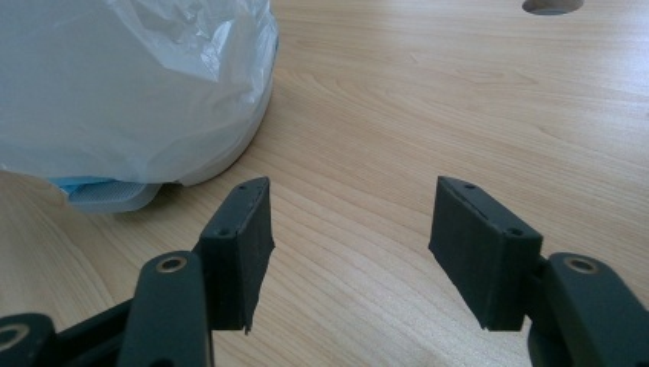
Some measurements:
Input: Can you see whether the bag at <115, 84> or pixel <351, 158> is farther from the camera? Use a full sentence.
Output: Checking the bag at <115, 84> against pixel <351, 158>, the farther from the camera turns out to be pixel <351, 158>.
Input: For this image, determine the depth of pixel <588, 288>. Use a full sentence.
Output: Seen from the camera, pixel <588, 288> lies at a depth of 59 millimeters.
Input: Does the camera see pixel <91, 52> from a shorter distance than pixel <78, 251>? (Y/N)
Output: Y
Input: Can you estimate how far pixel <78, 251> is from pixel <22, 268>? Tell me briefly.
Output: The Euclidean distance from pixel <22, 268> to pixel <78, 251> measures 45 millimeters.
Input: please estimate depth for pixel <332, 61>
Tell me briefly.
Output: Pixel <332, 61> sits 340 millimeters from the camera.
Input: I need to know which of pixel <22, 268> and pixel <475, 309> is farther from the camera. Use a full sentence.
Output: Of pixel <22, 268> and pixel <475, 309>, the one with the larger depth is pixel <22, 268>.
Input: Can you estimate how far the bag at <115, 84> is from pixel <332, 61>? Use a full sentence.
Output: The actual distance between pixel <332, 61> and the bag at <115, 84> is close to 228 millimeters.
